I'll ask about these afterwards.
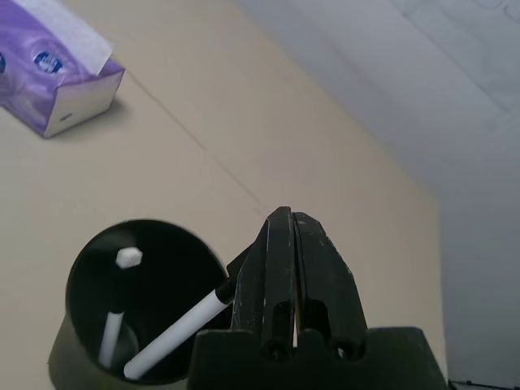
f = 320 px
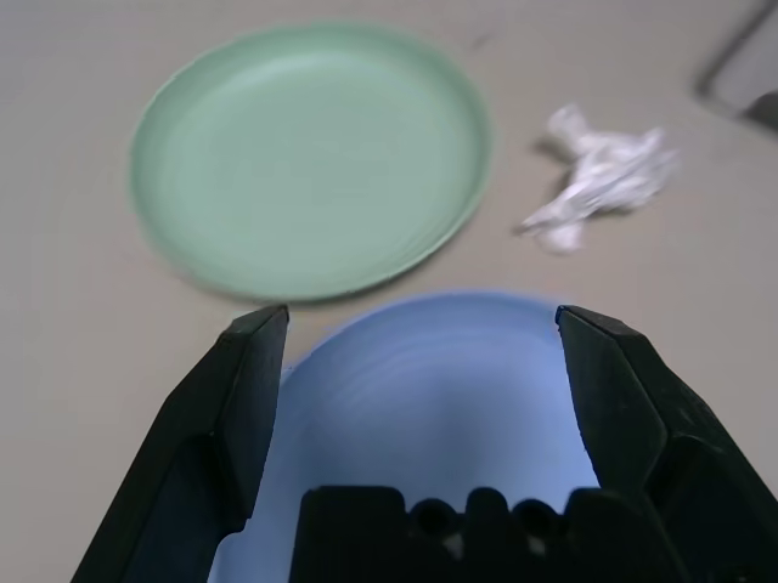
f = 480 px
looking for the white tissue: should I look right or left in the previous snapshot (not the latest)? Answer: Left
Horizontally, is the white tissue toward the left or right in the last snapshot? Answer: Right
